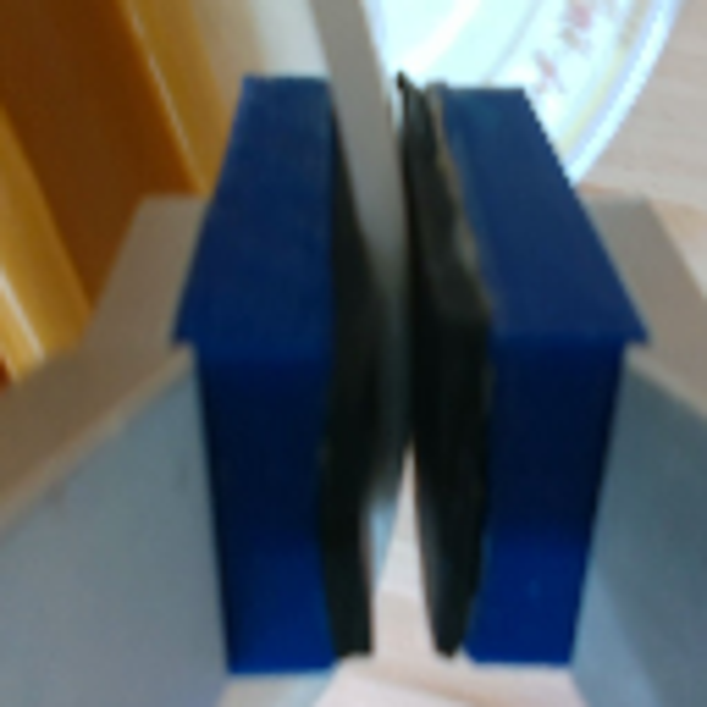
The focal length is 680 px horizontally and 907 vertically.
<question>Give me the direct distance from pixel <665, 146> to pixel <649, 146>. Measure in centimetres.</question>
<answer>0.5 cm.</answer>
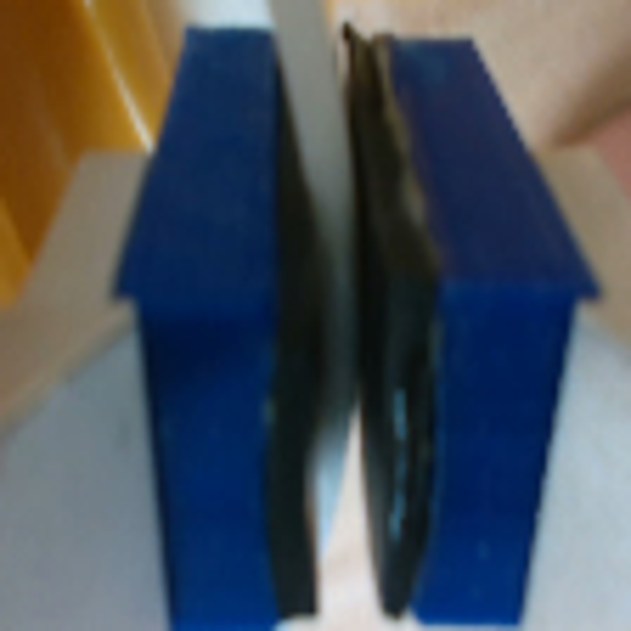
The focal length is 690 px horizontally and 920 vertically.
<question>Give me the direct distance from pixel <352, 521> to pixel <605, 92>. Measure in centimetres.</question>
<answer>10.6 cm.</answer>
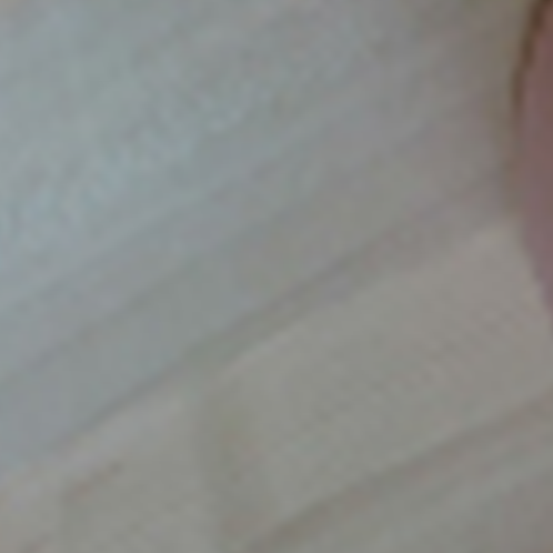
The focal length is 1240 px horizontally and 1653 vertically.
<question>Give me the direct distance from pixel <417, 417> to pixel <296, 467>. Measure in centimetres.</question>
<answer>2.7 cm.</answer>
